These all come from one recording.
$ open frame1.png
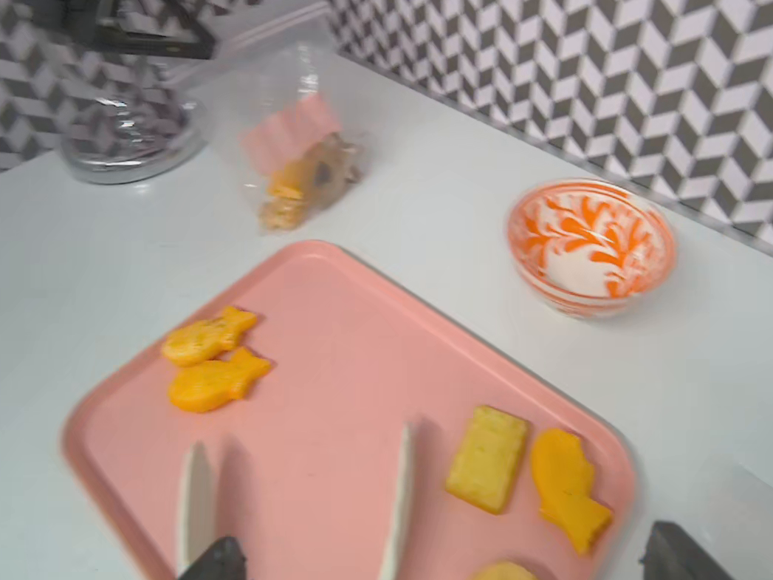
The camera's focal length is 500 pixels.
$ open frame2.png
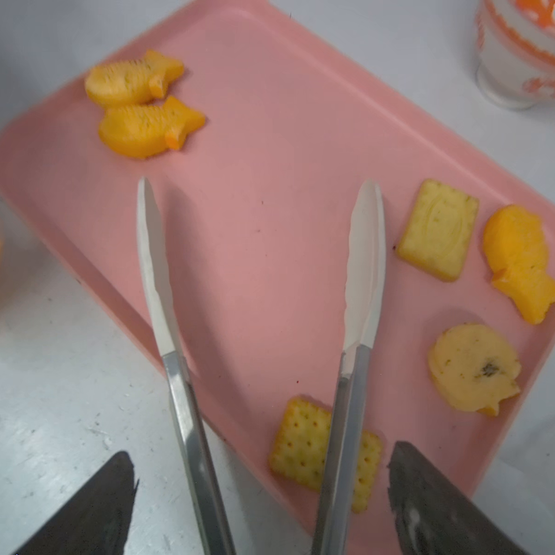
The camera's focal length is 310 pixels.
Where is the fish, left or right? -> Left.
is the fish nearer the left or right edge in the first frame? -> Right.
